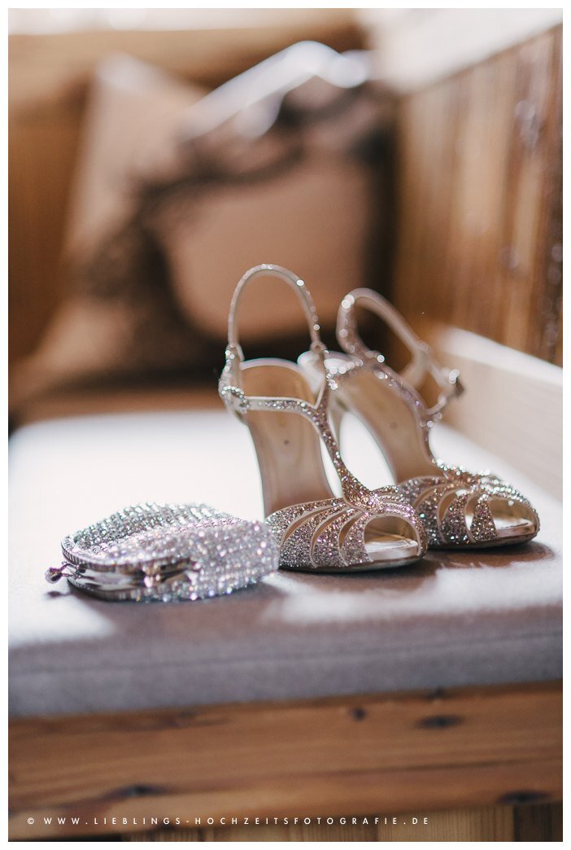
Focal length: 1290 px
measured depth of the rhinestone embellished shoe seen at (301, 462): 92.8 centimetres.
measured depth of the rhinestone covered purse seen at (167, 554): 79.2 centimetres.
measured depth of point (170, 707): 76.2 centimetres.
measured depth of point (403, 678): 77.2 centimetres.
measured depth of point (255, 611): 78.4 centimetres.
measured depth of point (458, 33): 138.9 centimetres.
